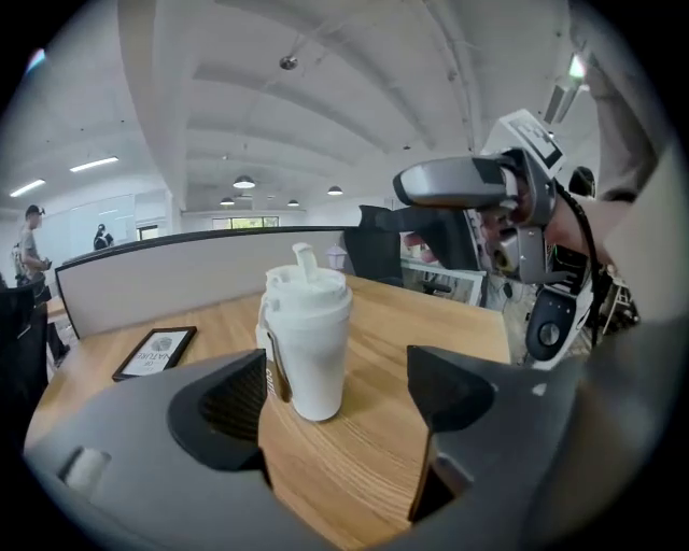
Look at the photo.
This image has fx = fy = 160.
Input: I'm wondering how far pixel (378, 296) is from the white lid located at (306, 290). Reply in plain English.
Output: 49.6 cm or so.
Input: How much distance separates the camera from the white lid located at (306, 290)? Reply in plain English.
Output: Approximately 13.0 cm.
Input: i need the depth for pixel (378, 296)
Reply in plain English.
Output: Around 58.9 cm.
